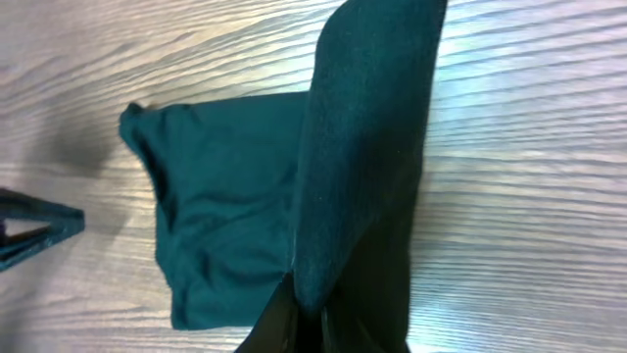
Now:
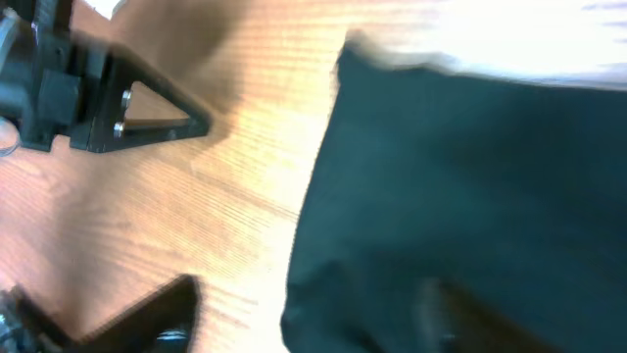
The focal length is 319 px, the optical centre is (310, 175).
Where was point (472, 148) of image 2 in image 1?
[224, 149]
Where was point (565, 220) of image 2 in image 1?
[276, 174]
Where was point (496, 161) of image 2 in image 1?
[238, 153]
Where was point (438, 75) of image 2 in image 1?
[193, 111]
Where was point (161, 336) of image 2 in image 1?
on the gripper
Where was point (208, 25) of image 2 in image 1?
[51, 118]
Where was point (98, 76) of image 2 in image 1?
out of view
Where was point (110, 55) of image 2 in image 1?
moved
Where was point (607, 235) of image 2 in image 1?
[296, 176]
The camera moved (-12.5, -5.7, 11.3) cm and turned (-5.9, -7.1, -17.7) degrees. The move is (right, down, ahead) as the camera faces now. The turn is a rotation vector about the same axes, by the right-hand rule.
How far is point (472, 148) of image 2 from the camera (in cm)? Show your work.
Match in image 1: (224, 149)
Lens distortion: small
With the camera's turn undone = (224, 149) rotated by (5.9, 7.1, 17.7) degrees = (280, 98)
Disparity in x = 280 - 472 = -192 px
Pixels from centre = 280 - 310 = -30 px
Depth = (focal length * move right - pixels from centre * move ahead) / disparity = (319 * (-12.5) - (-30) * 11.3) / (-192) = (-3987.5 - (-339)) / (-192) = -3648.5 / (-192) = 19.0 cm
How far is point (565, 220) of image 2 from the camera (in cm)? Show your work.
Match in image 1: (276, 174)
Lens distortion: small
With the camera's turn undone = (276, 174) rotated by (5.9, 7.1, 17.7) degrees = (322, 137)
Disparity in x = 322 - 565 = -243 px
Pixels from centre = 322 - 310 = 12 px
Depth = (focal length * move right - pixels from centre * move ahead) / disparity = (319 * (-12.5) - 12 * 11.3) / (-243) = (-3987.5 - 135.6) / (-243) = -4123.1 / (-243) = 17.0 cm
